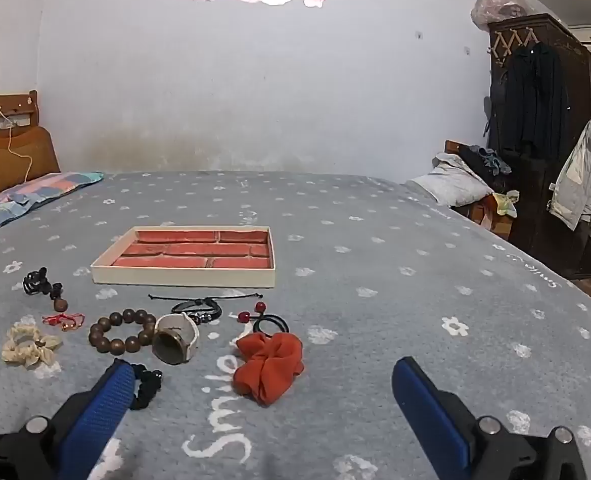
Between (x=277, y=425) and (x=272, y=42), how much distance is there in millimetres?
1875

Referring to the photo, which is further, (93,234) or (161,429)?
(93,234)

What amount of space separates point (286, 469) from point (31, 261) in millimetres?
691

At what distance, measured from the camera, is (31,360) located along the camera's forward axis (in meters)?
0.246

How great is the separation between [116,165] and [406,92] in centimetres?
187.6

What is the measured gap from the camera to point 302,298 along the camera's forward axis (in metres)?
0.488

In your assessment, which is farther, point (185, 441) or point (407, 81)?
point (407, 81)

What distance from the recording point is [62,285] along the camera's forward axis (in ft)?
1.473

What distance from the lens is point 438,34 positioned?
164.8 cm

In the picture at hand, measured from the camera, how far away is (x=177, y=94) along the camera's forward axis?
1581 millimetres

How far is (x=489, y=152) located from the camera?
1716 mm

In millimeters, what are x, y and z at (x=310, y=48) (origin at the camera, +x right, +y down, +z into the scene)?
(119, -1142, 1608)

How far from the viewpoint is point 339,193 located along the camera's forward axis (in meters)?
1.334

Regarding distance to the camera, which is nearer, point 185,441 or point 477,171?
point 185,441

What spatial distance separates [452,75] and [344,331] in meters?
2.140

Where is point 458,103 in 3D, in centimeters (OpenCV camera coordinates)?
(116.7, -97.4, 183.6)

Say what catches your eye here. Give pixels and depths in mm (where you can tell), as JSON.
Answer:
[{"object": "dark wardrobe", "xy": [539, 197]}, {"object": "orange scrunchie", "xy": [269, 364], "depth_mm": 269}]

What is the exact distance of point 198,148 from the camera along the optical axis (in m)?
1.712
